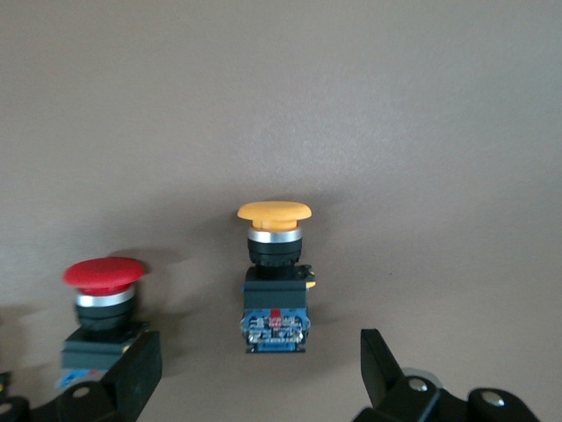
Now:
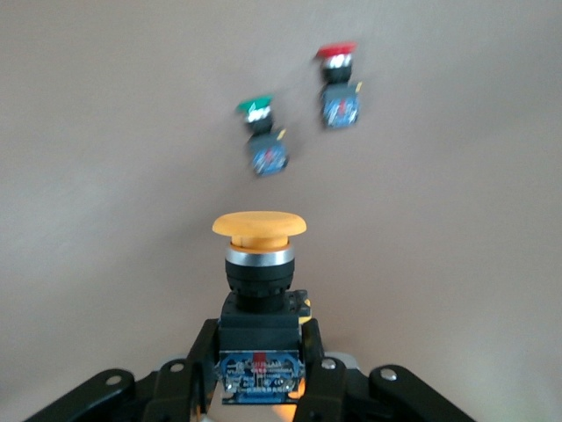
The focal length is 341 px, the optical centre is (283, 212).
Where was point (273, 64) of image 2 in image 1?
[11, 270]
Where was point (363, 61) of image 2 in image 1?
[170, 294]
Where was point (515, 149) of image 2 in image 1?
out of view
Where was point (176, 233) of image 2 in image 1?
out of view
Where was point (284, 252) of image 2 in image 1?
moved
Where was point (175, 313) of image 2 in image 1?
out of view
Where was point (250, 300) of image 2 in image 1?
moved
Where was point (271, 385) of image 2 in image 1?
moved
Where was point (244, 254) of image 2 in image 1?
moved
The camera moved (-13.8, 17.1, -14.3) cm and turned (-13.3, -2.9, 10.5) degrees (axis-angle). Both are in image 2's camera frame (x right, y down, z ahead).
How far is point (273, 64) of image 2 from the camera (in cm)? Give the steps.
Same point in image 1: (11, 270)
Lens distortion: small
Corrected for the turn = (11, 270) rotated by (13.3, 2.9, -10.5) degrees = (52, 234)
Shift in x = 52 - 273 = -221 px
Pixels from centre = 52 - 283 = -231 px
Depth = (focal length × move right - pixels from centre × move ahead) / shift = (341 × (-13.8) - (-231) × (-14.3)) / (-221) = (-4705.8 - 3303.3) / (-221) = -8009.1 / (-221) = 36.2 cm
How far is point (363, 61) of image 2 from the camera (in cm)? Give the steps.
Same point in image 1: (170, 294)
Lens distortion: small
Corrected for the turn = (170, 294) rotated by (13.3, 2.9, -10.5) degrees = (201, 230)
Shift in y = 230 - 61 = 169 px
Pixels from centre = 230 - 212 = 18 px
Depth = (focal length × move down - pixels from centre × move ahead) / shift = (341 × 17.1 - 18 × (-14.3)) / 169 = (5831.1 - (-257.4)) / 169 = 6088.5 / 169 = 36.0 cm
